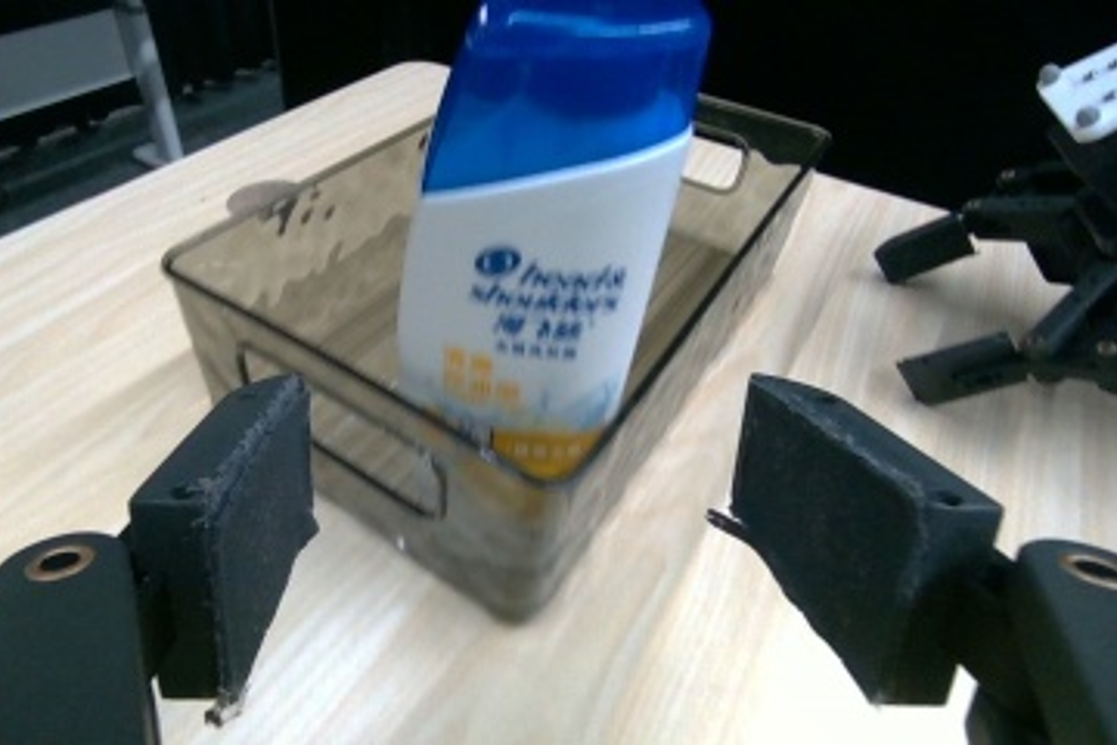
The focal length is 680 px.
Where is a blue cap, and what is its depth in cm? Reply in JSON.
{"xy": [572, 85], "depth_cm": 12.0}
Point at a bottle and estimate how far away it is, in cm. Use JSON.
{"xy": [563, 125], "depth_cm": 12.4}
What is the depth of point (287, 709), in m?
0.192
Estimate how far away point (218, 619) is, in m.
0.069
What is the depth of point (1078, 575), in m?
0.060
